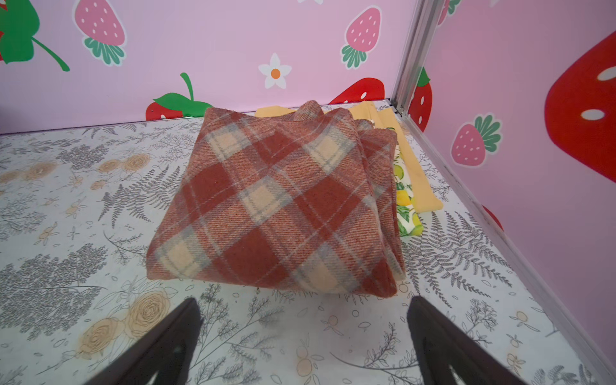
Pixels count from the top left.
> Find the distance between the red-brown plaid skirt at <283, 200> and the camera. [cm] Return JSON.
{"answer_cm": 21.7}
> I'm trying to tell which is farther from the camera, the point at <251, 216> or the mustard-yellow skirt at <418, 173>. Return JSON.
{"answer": "mustard-yellow skirt at <418, 173>"}
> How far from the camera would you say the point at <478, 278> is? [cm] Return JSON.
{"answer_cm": 22.4}
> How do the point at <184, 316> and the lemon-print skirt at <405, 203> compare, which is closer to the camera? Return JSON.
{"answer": "point at <184, 316>"}
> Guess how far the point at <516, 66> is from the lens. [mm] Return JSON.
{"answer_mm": 261}
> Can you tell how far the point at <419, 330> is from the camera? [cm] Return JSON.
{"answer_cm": 8.6}
